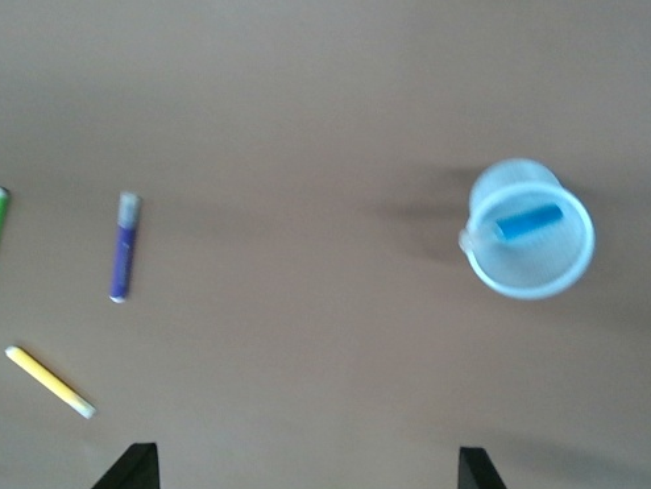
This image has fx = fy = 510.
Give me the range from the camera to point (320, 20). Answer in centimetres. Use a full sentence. The z-distance from the camera to point (320, 20) is 44.5 cm.
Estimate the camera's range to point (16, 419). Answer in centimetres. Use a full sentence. In camera coordinates, point (16, 419) has a depth of 72.6 cm.
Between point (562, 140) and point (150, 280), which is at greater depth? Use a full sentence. Comparing how far point (562, 140) and point (150, 280) are from the camera, the farther is point (150, 280).
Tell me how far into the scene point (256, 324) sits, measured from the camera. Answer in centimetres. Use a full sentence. Point (256, 324) appears at a camera distance of 57.1 cm.
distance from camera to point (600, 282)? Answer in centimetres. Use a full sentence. The photo places point (600, 282) at a depth of 46.4 cm.
